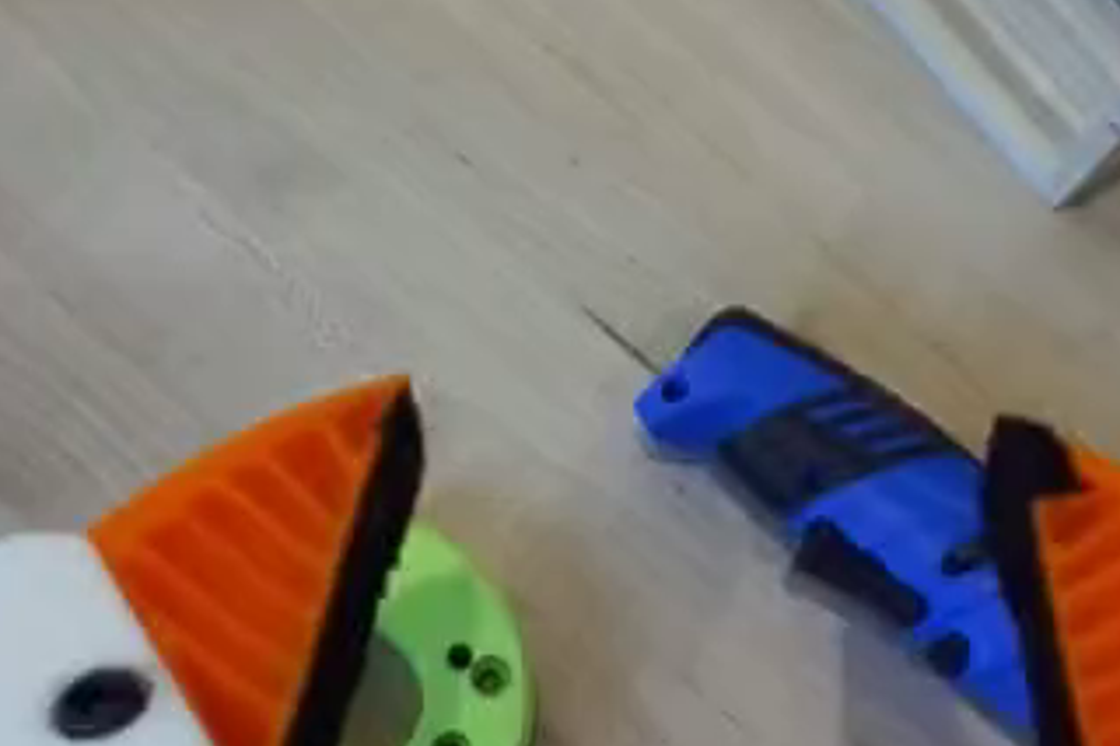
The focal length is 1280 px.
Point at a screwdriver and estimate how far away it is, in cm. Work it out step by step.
Location: (855, 492)
Edge pixels: (822, 583), (941, 432)
Apparent size = √((941 − 822)² + (583 − 432)²) = 192 px
Actual size ≈ 4.9 cm
Distance = focal length × actual size / apparent size = 1280 × 4.9 / 192 = 32.7 cm
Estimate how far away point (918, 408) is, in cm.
36.9
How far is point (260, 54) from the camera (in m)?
0.371
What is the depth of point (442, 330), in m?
0.350
